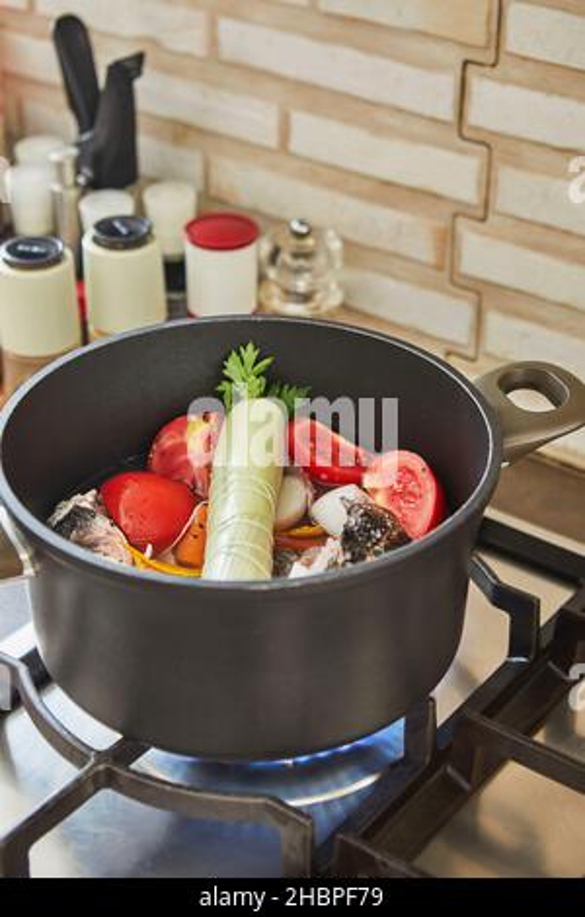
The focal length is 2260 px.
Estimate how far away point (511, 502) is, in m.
1.51
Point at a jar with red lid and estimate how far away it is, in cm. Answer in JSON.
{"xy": [221, 264], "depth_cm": 159.8}
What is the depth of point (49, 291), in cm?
156.3
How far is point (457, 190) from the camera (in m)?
1.55
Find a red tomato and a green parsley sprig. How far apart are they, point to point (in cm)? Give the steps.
Red tomato: pixel (149, 508), depth: about 132.6 cm
Green parsley sprig: pixel (256, 379), depth: about 136.4 cm
Difference across the image: about 9.9 cm
Depth difference = 136.4 - 132.6 = 3.8 cm
Distance = sqrt(difference across the image^2 + depth difference^2) = sqrt(9.9^2 + 3.8^2) = 10.6 cm
